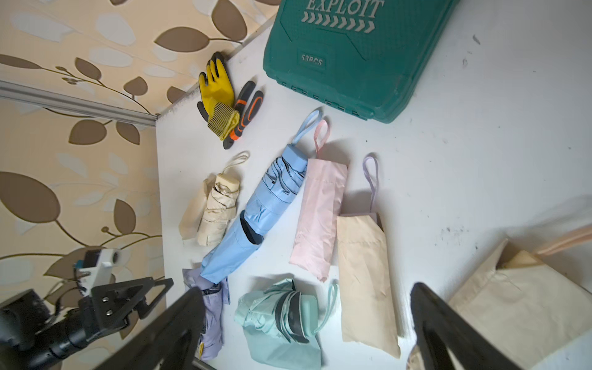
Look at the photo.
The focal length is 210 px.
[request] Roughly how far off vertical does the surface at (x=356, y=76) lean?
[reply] 86 deg
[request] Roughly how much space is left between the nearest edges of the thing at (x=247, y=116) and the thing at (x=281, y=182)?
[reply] 4.5 inches
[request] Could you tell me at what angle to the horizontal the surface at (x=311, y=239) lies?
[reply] 4 deg
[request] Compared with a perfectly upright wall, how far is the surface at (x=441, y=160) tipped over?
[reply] 90 deg
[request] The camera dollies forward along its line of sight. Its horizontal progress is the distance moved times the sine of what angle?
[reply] 37 deg
